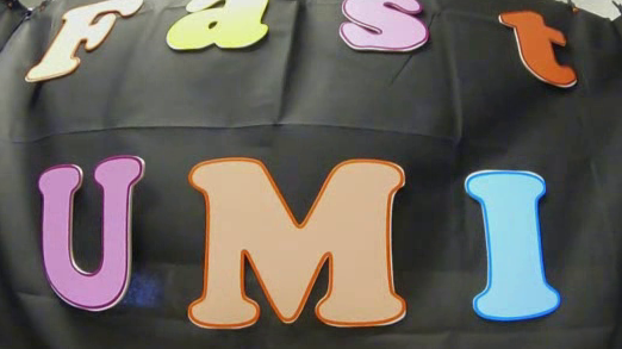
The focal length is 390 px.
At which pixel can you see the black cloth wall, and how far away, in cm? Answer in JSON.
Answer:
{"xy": [312, 110], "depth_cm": 62.2}

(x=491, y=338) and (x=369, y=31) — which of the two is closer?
(x=491, y=338)

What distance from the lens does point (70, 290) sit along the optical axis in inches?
21.85

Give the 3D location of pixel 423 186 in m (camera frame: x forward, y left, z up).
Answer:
(0.581, -0.176, -0.018)

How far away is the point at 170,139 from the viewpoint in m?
0.61

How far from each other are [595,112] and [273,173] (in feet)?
2.26

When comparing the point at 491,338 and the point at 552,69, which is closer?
the point at 491,338

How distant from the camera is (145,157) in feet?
1.98

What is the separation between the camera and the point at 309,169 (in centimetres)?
58.6

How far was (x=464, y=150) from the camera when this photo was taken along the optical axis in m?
0.60

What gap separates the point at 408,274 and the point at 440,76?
1.334 ft

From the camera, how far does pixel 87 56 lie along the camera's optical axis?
2.283ft

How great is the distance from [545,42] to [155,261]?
0.94 metres

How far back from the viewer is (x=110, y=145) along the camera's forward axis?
24.28 inches

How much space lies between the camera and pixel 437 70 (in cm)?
66.1

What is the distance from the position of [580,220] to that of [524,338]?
0.27 meters

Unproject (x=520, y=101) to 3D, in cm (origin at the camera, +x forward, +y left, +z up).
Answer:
(64.7, -39.2, 17.8)
